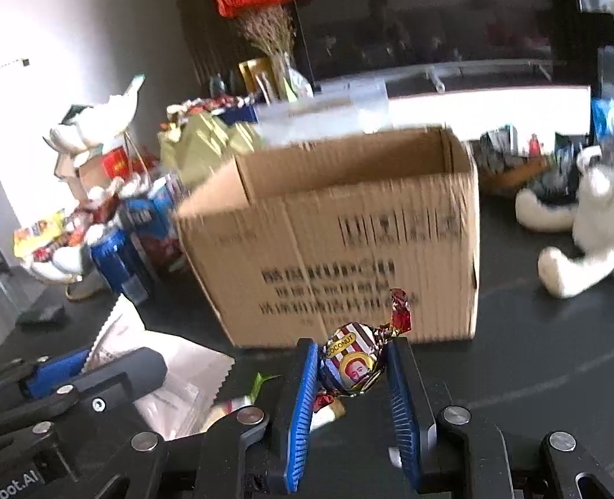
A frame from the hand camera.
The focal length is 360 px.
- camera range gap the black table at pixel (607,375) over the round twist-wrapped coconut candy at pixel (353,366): 86 millimetres
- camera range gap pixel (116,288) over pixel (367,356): 321 millimetres
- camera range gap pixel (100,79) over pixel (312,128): 1739 millimetres
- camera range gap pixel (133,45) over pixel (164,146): 1994 millimetres
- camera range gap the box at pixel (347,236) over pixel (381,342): 127 millimetres
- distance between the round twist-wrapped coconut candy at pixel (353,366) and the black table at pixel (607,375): 249 millimetres
